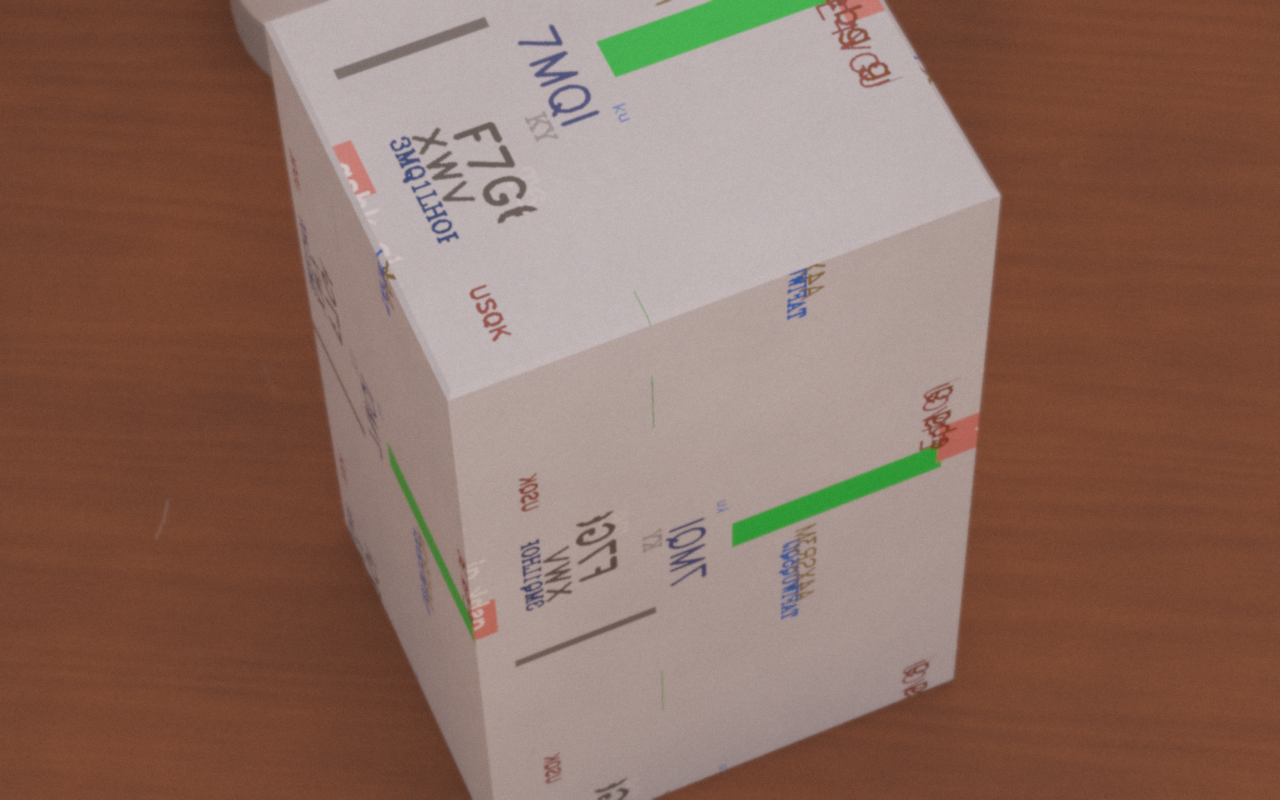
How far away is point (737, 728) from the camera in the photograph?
1.955 feet

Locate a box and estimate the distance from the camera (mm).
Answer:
(642, 366), 501 mm

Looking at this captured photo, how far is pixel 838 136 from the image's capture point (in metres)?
0.509

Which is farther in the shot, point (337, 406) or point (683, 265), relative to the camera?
point (337, 406)

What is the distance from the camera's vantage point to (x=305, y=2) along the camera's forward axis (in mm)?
655

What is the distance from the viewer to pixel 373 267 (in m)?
0.507

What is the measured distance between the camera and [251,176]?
0.670m

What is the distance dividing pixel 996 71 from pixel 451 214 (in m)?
0.199

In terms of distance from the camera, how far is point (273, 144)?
2.211 ft

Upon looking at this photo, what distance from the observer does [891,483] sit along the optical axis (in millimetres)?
554

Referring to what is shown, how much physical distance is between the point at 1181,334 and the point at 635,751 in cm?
12.7

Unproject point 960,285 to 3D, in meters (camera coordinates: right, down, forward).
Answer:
(0.043, -0.015, 0.518)

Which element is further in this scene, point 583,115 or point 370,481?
point 370,481

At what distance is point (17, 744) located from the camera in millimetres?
612

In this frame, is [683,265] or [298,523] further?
[298,523]

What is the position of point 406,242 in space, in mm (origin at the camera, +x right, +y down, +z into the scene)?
(-30, -20, 501)

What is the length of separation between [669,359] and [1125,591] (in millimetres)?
145

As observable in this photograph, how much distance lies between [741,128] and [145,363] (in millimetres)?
172
